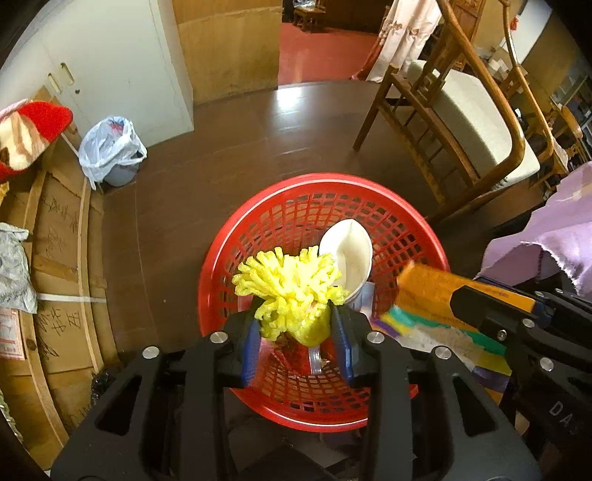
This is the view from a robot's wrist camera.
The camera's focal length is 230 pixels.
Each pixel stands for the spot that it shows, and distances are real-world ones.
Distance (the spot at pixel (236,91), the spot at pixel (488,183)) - 131cm
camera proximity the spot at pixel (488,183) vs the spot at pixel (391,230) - the spot at pixel (391,230)
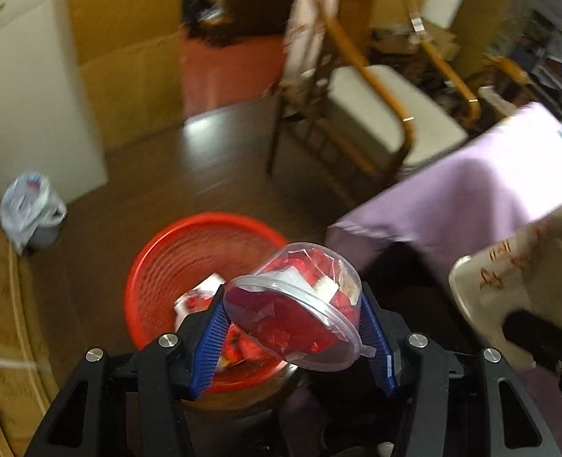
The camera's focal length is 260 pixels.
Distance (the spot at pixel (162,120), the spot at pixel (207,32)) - 185cm
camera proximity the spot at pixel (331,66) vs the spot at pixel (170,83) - the spot at pixel (331,66)
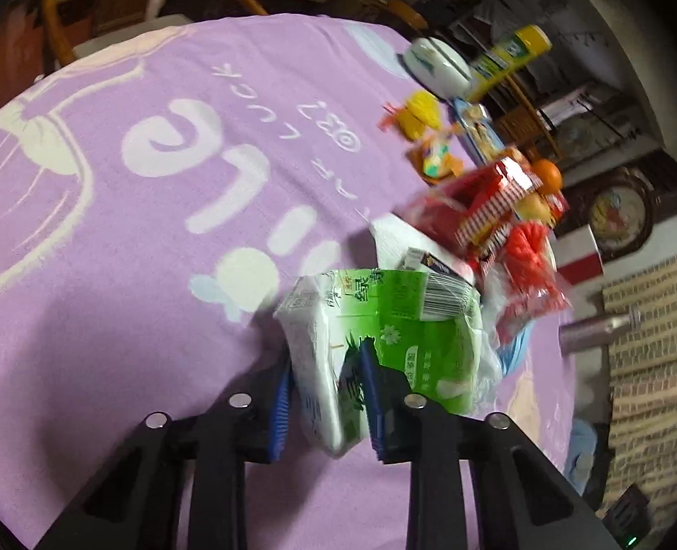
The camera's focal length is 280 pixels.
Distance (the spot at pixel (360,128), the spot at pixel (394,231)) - 12cm
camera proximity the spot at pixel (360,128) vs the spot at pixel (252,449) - the spot at pixel (252,449)
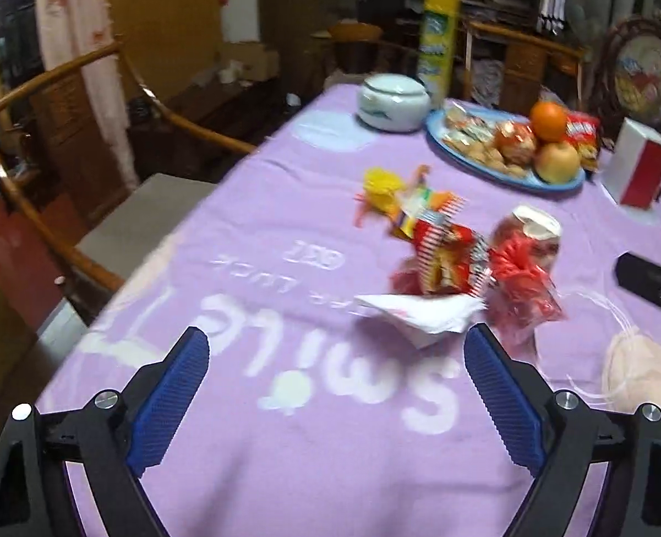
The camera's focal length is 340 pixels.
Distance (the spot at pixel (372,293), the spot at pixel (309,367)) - 10cm
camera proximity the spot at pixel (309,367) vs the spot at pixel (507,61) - the spot at pixel (309,367)
